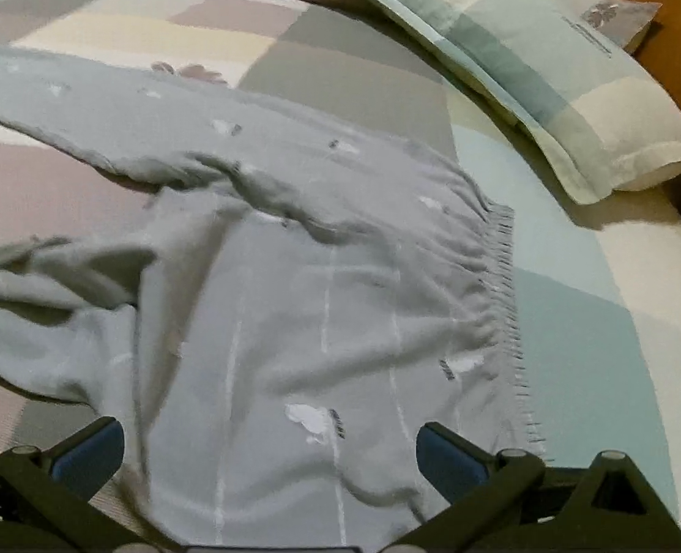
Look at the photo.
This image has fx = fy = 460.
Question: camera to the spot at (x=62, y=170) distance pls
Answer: Approximately 29.3 centimeters.

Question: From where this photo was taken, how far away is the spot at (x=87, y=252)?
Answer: The camera is 20.8 centimeters from the spot at (x=87, y=252).

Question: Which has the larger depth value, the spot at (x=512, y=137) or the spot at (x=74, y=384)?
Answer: The spot at (x=512, y=137) is the more distant one.

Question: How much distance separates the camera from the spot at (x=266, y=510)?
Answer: Estimated at 17.6 centimeters.

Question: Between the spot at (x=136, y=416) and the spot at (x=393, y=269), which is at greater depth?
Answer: The spot at (x=393, y=269) is the more distant one.

